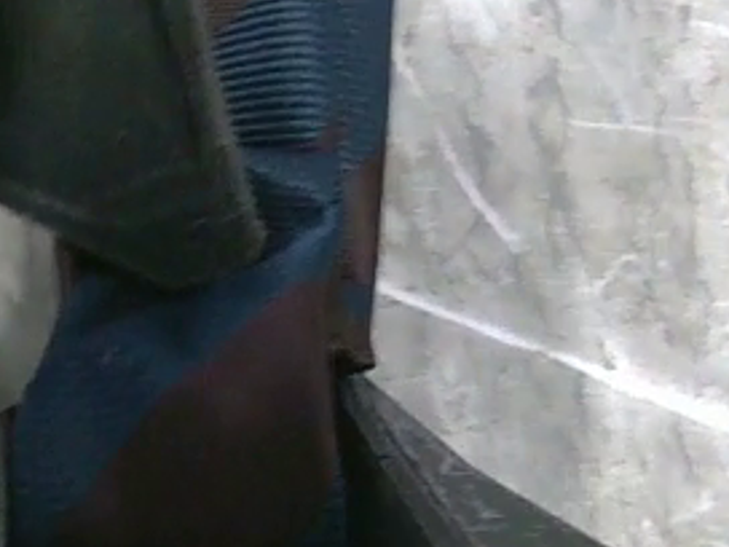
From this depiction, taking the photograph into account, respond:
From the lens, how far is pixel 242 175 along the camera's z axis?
13.6cm

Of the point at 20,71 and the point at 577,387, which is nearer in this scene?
the point at 20,71

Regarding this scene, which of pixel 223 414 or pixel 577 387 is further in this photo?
pixel 577 387

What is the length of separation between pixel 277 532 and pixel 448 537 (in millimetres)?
38

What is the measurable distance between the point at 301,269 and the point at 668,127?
0.208 feet

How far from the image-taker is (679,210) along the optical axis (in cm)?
16.8

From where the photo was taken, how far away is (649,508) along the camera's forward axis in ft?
0.524

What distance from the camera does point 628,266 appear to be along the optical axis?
0.166m

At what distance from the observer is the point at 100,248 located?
0.131 metres

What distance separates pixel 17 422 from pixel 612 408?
7.9 centimetres

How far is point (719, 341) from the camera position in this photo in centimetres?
16.5

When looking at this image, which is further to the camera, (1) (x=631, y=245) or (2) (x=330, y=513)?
(1) (x=631, y=245)

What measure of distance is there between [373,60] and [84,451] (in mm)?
70

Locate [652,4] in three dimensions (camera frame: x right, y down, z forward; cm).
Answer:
(4.0, -3.9, 17.4)

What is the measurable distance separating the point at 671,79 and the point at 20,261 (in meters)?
0.095

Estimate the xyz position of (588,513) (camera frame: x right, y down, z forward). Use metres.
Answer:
(0.029, 0.031, 0.158)

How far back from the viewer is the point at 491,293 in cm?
16.2

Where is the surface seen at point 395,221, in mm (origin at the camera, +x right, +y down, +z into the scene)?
(4, -7, 162)

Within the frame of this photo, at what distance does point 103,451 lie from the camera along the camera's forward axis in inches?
4.92

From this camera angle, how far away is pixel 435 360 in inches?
6.27
